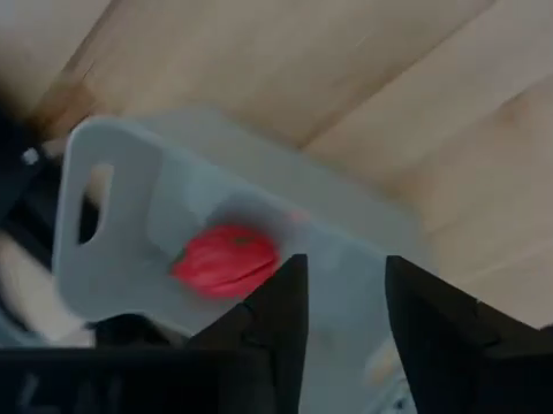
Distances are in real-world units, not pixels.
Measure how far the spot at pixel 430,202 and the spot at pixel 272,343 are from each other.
0.192 meters
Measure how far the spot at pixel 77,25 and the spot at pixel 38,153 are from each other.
0.091 meters
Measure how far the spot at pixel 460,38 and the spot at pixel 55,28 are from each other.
0.244 meters
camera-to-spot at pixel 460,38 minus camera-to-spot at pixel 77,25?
-0.061 meters
